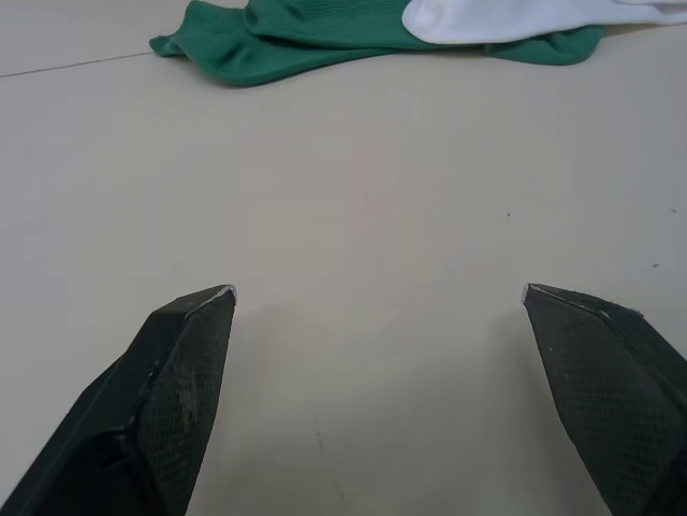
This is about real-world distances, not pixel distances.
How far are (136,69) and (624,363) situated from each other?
257 millimetres

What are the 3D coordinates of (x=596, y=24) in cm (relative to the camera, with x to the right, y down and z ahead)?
(14.2, -12.9, 23.4)

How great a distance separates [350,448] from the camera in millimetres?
94

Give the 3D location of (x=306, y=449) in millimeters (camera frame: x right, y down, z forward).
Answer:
(-8, 42, 94)

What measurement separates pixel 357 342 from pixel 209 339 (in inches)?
1.65

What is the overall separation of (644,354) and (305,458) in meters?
0.067

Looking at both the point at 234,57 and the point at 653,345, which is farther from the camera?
the point at 234,57

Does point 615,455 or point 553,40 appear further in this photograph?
point 553,40

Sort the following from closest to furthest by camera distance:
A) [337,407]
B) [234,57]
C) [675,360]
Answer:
[675,360]
[337,407]
[234,57]

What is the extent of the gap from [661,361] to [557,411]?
2.8 centimetres

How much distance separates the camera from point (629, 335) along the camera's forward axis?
6.7cm

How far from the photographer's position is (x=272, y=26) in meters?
0.232

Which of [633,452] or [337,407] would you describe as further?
[337,407]

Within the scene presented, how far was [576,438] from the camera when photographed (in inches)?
3.04

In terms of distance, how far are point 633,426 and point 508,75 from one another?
197mm

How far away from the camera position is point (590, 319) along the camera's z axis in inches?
2.90

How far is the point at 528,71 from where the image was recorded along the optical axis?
21.7 cm

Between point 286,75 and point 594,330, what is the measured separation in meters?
0.193

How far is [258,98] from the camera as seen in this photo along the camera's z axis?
0.204m

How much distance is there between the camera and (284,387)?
0.102 metres

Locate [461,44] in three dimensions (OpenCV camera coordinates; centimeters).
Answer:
(6.4, -11.2, 22.4)

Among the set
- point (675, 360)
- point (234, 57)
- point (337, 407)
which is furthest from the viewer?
point (234, 57)

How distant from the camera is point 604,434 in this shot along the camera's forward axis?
0.069m
